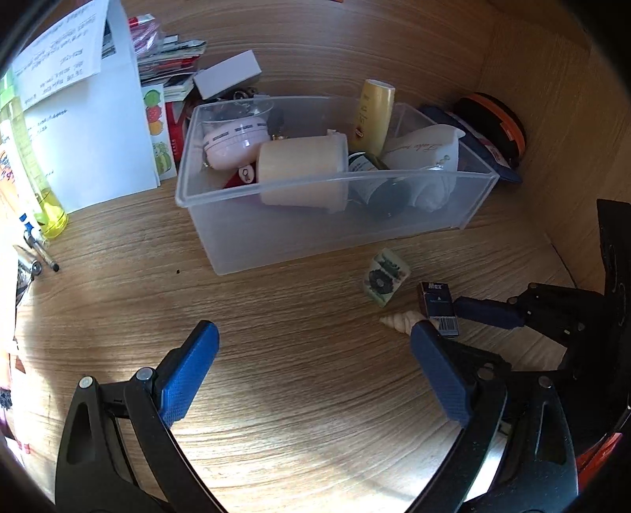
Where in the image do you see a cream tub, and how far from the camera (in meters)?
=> column 304, row 165, 0.162 meters
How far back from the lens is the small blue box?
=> About 0.159 meters
